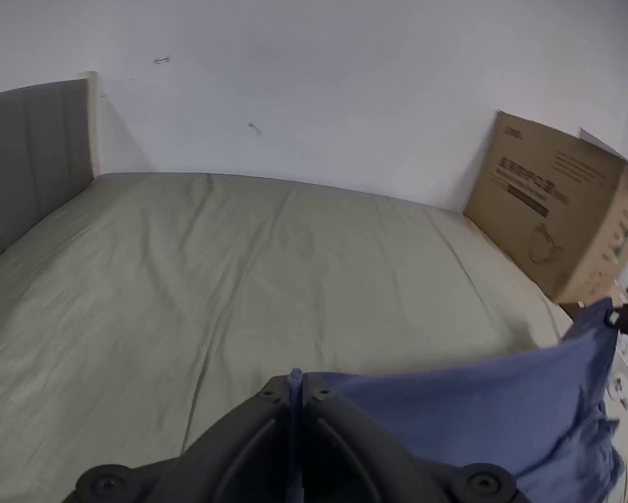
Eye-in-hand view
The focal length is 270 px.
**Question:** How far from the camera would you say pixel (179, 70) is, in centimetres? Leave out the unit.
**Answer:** 64.2

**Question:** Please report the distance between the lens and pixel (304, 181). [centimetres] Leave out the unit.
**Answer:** 91.9

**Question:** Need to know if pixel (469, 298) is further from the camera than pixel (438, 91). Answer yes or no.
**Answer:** No

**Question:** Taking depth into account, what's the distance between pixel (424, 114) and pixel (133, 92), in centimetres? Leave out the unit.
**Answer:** 99.9

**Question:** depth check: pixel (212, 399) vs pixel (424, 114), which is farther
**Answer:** pixel (424, 114)

